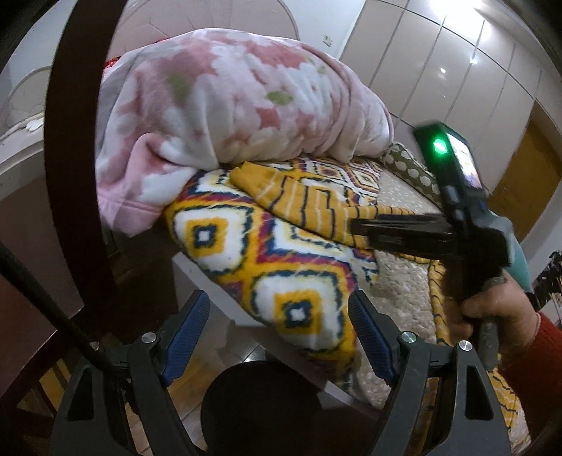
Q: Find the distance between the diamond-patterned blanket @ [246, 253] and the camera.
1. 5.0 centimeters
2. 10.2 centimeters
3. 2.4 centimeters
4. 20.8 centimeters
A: 4
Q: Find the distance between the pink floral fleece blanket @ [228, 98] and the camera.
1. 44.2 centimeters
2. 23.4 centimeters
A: 2
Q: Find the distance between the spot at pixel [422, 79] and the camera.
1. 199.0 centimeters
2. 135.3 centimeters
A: 2
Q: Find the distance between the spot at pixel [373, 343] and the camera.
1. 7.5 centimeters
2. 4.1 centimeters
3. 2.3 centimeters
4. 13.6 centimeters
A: 1
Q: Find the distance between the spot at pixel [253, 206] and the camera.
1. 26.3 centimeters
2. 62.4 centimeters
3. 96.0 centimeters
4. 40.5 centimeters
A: 1
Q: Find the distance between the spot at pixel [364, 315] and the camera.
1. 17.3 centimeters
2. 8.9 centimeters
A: 2
